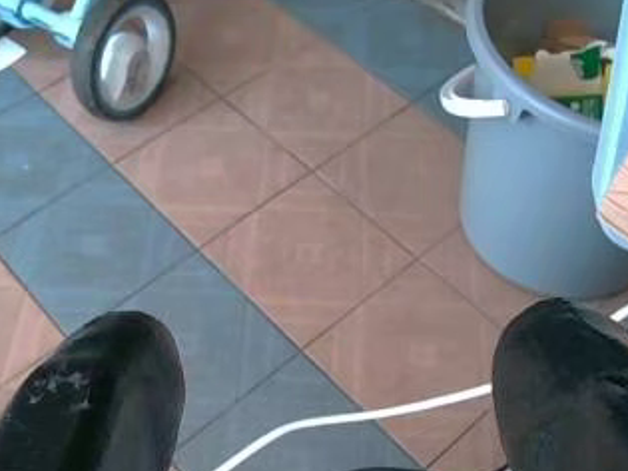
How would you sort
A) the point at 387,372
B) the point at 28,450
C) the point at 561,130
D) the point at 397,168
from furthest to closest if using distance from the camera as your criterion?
the point at 397,168 → the point at 387,372 → the point at 561,130 → the point at 28,450

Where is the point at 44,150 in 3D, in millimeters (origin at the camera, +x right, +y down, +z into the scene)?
(-361, -112, 1091)

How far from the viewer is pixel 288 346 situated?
3.050 ft

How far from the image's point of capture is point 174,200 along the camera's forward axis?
104.6cm

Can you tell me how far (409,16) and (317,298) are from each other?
502mm

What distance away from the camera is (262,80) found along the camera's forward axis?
45.90 inches

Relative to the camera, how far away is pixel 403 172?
3.514 feet

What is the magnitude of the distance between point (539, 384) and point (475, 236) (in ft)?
2.99

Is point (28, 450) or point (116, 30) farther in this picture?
point (116, 30)

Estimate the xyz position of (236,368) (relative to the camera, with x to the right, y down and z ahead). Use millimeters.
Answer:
(-88, 152, 913)

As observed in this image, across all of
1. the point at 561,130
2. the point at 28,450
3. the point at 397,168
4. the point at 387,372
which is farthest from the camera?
the point at 397,168

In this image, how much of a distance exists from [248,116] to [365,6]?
0.909 ft

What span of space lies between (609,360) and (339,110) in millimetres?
1072

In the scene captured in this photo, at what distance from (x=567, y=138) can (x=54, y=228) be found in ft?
2.05

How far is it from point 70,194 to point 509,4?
0.58m

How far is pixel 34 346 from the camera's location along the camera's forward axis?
3.040 feet

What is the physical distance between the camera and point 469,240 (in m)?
1.01

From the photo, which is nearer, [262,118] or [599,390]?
[599,390]

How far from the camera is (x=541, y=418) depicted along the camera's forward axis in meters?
0.09

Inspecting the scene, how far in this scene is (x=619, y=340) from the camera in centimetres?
8.3

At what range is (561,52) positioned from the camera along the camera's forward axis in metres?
0.95

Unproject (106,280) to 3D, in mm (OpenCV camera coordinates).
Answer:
(-252, 55, 977)

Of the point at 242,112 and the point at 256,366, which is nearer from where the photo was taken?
the point at 256,366
